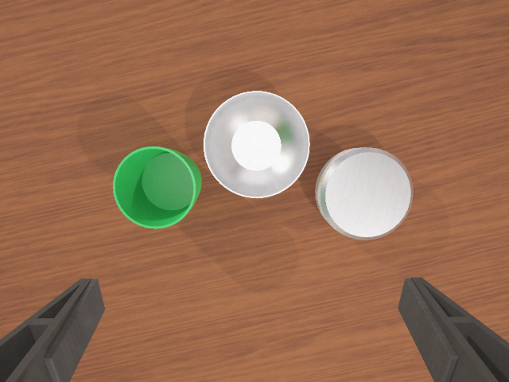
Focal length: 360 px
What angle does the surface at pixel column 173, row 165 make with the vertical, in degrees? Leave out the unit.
90
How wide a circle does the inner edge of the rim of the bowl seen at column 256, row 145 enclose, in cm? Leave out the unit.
9.3
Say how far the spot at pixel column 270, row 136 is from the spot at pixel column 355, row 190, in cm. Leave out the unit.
9.5
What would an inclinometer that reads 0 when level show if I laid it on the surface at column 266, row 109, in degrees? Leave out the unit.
40
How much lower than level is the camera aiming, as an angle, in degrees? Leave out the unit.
84
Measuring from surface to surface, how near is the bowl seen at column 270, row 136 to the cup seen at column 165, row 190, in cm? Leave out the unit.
1.1
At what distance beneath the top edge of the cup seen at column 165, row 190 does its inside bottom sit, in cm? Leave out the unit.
5.8
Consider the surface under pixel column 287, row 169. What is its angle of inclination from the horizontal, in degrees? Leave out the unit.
43
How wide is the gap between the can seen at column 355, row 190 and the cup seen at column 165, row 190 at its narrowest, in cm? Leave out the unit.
10.9
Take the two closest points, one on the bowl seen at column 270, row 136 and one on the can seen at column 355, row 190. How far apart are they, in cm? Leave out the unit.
2.0
